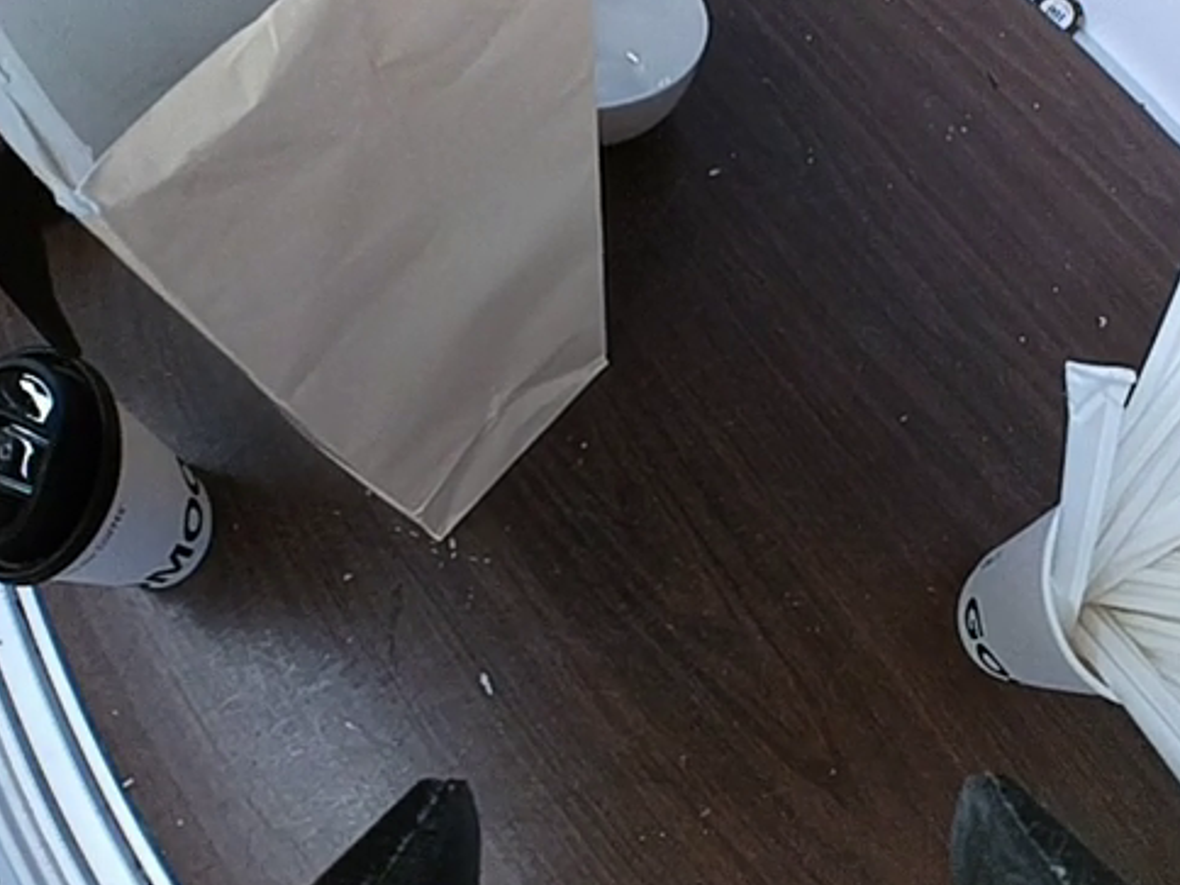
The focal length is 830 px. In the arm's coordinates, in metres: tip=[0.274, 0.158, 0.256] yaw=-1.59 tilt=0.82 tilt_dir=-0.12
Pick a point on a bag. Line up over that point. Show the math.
Bag: pixel (281, 42)
Where the gripper would land: (649, 753)
Offset right in the picture ≈ -0.068 m
Offset up in the picture ≈ 0.108 m
Picture right, in the arm's axes = (cos(yaw), sin(yaw)) = (cos(-1.59), sin(-1.59)) = (-0.019, -1.000)
Picture up, in the arm's axes = (-sin(yaw), cos(yaw)) = (1.000, -0.019)
Move = offset right × picture right + offset up × picture up = -0.068 × (-0.019, -1.000) + 0.108 × (1.000, -0.019) = (0.109, 0.066) m
Goal = tip + move = (0.274, 0.158) + (0.109, 0.066) = (0.383, 0.224) m
Distance to move = √(0.109² + 0.066²) = 0.127 m
Lined up before the move (within 0.02 m)? 0.127 ≥ 0.02, so no
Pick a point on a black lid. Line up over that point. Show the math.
Black lid: pixel (32, 432)
Where the gripper would land: (649, 753)
Offset right in the picture ≈ -0.219 m
Offset up in the picture ≈ 0.087 m
Picture right, in the arm's axes = (cos(yaw), sin(yaw)) = (cos(-1.59), sin(-1.59)) = (-0.019, -1.000)
Picture up, in the arm's axes = (-sin(yaw), cos(yaw)) = (1.000, -0.019)
Move = offset right × picture right + offset up × picture up = -0.219 × (-0.019, -1.000) + 0.087 × (1.000, -0.019) = (0.091, 0.217) m
Goal = tip + move = (0.274, 0.158) + (0.091, 0.217) = (0.365, 0.375) m
Distance to move = √(0.091² + 0.217²) = 0.235 m
Lined up before the move (within 0.02 m)? 0.235 ≥ 0.02, so no
